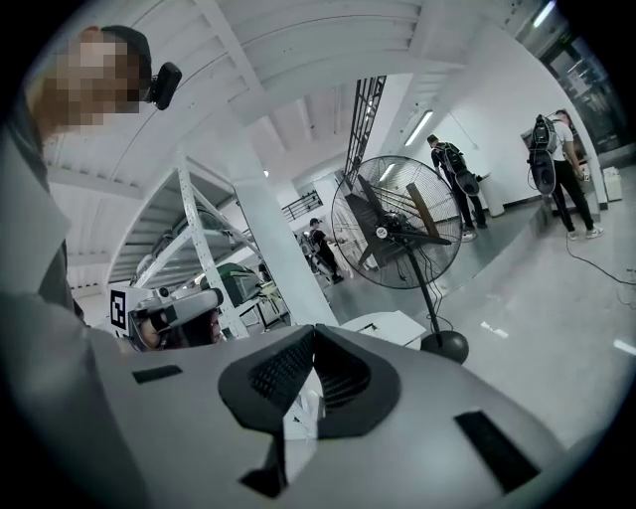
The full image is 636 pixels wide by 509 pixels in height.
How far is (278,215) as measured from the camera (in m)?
1.033

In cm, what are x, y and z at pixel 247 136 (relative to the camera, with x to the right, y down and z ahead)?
(-61.6, -98.4, 103.5)

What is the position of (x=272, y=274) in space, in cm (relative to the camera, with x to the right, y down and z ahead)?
(-30.3, 15.9, 94.2)

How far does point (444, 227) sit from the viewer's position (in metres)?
0.566

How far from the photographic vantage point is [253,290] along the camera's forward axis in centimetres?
80.5

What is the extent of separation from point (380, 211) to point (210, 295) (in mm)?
824

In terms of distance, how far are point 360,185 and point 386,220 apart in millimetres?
249

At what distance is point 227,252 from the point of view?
1.086 meters

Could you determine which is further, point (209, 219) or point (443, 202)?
point (209, 219)

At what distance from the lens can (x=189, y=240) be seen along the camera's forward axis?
1.724 feet

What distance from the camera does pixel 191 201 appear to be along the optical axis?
517 millimetres

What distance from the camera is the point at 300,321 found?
36.54 inches

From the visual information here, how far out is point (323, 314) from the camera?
97.4 cm

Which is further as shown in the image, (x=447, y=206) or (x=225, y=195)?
(x=225, y=195)

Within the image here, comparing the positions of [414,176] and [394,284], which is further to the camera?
[394,284]

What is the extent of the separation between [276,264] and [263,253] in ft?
0.383

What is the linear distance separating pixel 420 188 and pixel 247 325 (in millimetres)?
3604

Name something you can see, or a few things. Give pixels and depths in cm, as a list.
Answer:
- table [397,327]: 52.4 cm
